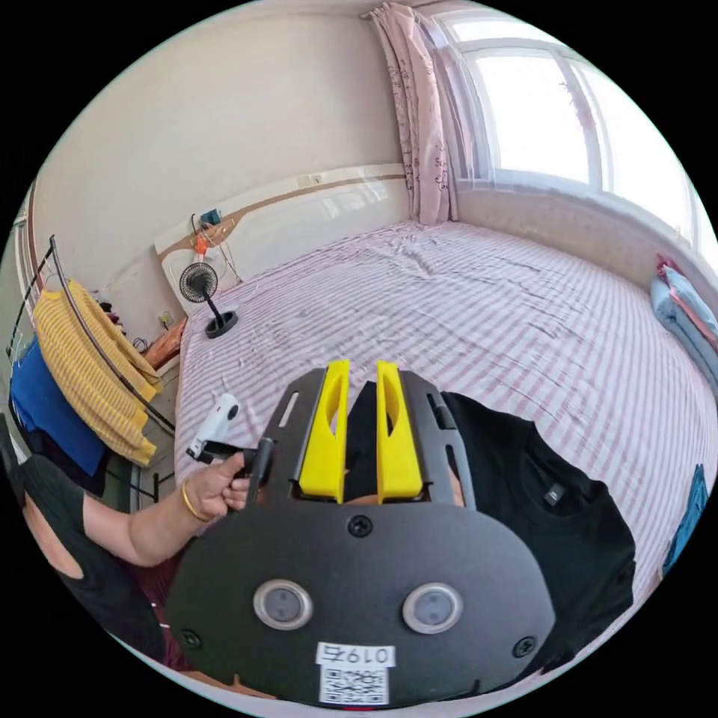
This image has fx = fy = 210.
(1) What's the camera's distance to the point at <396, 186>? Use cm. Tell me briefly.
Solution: Relative to the camera, the point at <396, 186> sits at a depth of 150.9cm.
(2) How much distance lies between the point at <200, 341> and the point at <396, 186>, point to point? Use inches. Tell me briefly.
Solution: Between the point at <200, 341> and the point at <396, 186>, the distance is 78.5in.
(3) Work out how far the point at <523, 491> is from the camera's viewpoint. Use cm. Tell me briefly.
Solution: The point at <523, 491> has a depth from the camera of 25.4cm.
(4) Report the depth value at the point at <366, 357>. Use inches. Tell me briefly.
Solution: In this image, the depth of the point at <366, 357> is roughly 23.0in.
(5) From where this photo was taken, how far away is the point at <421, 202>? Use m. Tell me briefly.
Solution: From where the picture was taken, the point at <421, 202> is about 1.535m away.
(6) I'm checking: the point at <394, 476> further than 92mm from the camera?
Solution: no
